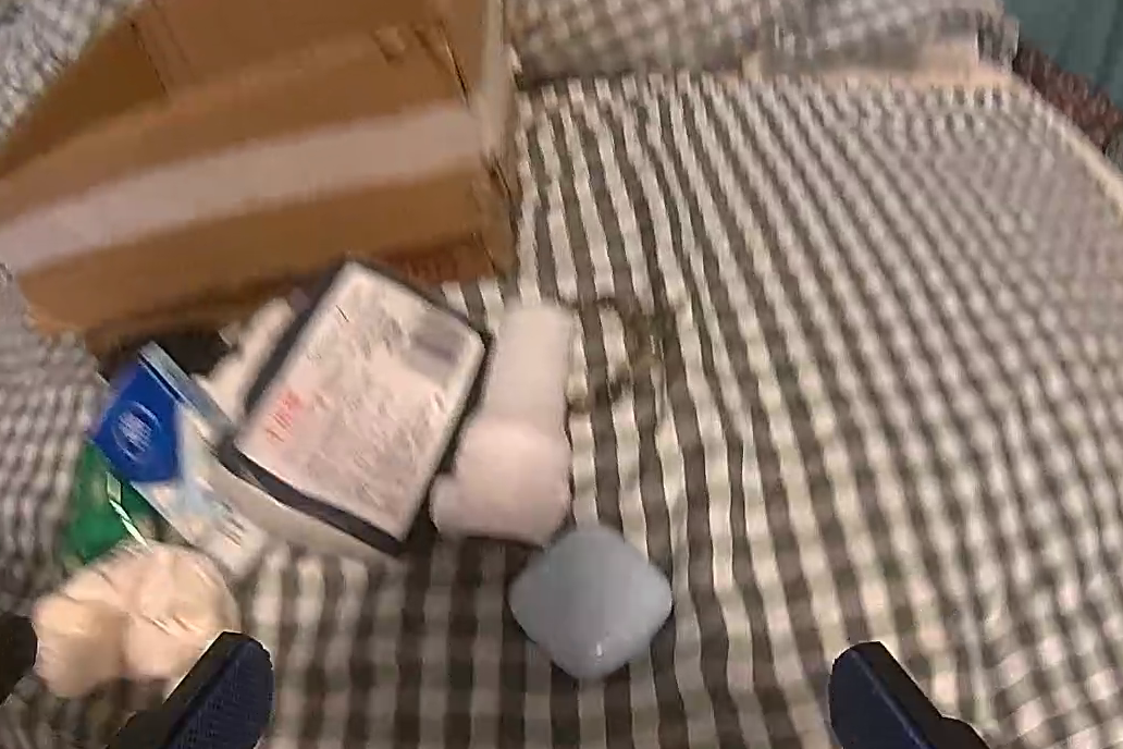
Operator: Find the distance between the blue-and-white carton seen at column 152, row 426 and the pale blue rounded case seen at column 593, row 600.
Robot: about 0.183 metres
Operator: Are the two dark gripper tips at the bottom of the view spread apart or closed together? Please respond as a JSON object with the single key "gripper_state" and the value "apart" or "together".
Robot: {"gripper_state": "apart"}
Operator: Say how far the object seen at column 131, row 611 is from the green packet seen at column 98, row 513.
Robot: about 0.061 metres
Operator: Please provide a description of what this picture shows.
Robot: The picture shows a brown cardboard box and an assortment of smaller items, including a white box with dark edges and a rounded grey-blue object, lying on a checked fabric.
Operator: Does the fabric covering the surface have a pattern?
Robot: Yes, the fabric has a pattern.
